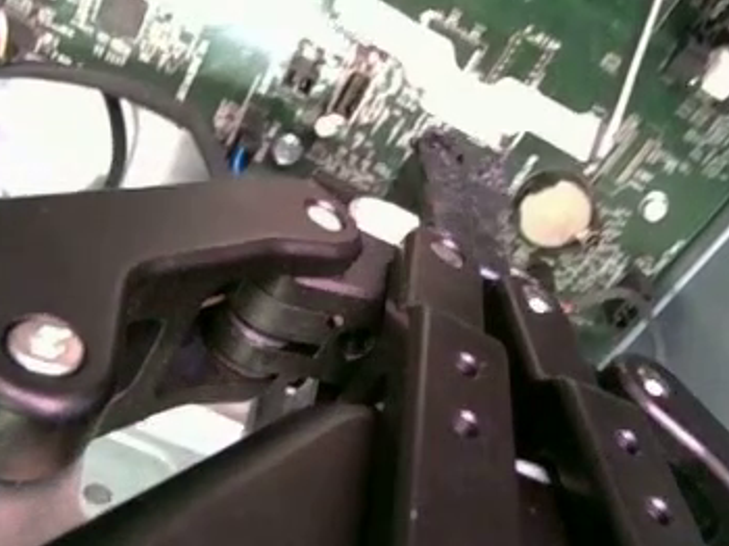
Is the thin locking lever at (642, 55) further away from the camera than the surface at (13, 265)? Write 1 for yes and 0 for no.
1
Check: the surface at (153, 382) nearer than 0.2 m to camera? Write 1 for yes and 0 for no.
1
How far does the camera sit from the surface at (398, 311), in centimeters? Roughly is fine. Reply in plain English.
In this image, the depth of the surface at (398, 311) is roughly 10 cm.
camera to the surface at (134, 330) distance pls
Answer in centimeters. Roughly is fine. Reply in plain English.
Seen from the camera, the surface at (134, 330) lies at a depth of 10 cm.
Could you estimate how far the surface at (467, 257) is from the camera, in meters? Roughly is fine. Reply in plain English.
Looking through the camera, the surface at (467, 257) is about 0.13 m away.
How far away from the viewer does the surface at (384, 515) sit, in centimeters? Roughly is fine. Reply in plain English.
From the lens, the surface at (384, 515) is about 7 cm away.
